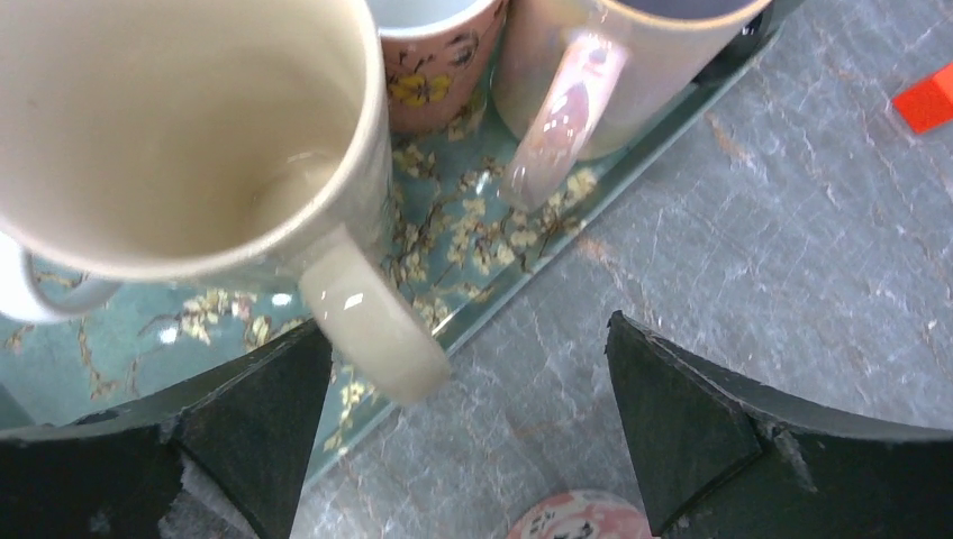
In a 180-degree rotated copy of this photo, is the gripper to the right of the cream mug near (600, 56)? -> Yes.
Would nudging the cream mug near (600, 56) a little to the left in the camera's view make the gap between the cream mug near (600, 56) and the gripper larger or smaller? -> Smaller.
